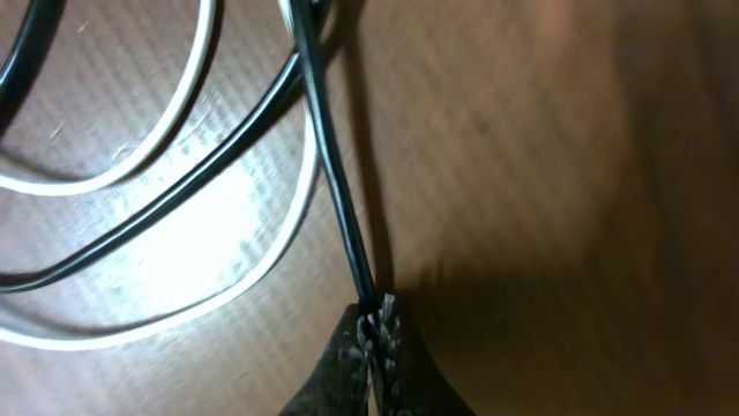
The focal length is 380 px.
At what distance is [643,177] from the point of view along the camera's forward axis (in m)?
0.09

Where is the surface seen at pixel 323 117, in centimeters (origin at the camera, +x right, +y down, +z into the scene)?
(-1.0, -2.0, 8.6)

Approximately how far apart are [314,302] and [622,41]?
96 millimetres

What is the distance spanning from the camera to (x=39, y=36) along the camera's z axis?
93 mm

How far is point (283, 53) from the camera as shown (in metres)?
0.09

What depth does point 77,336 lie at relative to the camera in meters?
0.11

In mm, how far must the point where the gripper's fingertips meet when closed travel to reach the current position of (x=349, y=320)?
10

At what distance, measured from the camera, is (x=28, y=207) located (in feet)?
0.33

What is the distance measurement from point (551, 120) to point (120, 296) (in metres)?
0.12

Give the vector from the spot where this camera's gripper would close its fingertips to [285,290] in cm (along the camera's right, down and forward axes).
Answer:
(-2.1, -1.3, 0.5)

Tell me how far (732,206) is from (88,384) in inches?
6.97

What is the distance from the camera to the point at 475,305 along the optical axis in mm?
96

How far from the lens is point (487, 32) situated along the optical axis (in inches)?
3.36

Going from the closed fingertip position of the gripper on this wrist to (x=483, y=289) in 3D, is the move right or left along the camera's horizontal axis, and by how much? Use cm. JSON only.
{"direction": "right", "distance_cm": 3.0}

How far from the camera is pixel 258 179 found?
95 millimetres

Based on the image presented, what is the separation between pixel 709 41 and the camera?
0.08 meters

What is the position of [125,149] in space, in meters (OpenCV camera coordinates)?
(-0.062, -0.015, 0.096)

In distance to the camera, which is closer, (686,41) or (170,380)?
(686,41)

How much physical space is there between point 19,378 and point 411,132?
134mm

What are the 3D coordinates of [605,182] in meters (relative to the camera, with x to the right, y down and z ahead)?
(0.057, -0.006, 0.089)

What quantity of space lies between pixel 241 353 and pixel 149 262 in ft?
0.12

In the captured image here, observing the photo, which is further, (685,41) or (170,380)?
(170,380)

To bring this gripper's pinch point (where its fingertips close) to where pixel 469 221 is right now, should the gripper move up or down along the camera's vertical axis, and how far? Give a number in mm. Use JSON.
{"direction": "up", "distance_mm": 31}

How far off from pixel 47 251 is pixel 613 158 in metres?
0.15
